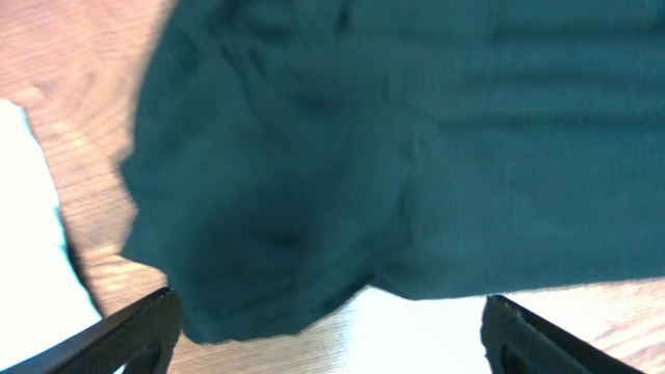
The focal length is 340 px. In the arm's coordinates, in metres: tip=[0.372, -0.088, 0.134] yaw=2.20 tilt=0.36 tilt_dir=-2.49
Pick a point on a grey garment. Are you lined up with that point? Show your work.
Grey garment: pixel (405, 147)
Where the gripper would land: (334, 216)
Gap right in the image ≈ 0.049 m
Gap up in the image ≈ 0.049 m
Image right, in the arm's axes = (cos(yaw), sin(yaw)) = (cos(2.20), sin(2.20)) = (-0.589, 0.808)
Image up, in the arm's axes = (-sin(yaw), cos(yaw)) = (-0.808, -0.589)
Move = gap right · image right + gap up · image up = 0.049 · (-0.589, 0.808) + 0.049 · (-0.808, -0.589) = (-0.068, 0.011) m
New position = tip + move = (0.372, -0.088) + (-0.068, 0.011) = (0.304, -0.077) m
Distance to move = √((-0.068)² + 0.011²) = 0.069 m
Lined up (within 0.02 m)? 0.069 ≥ 0.02, so no
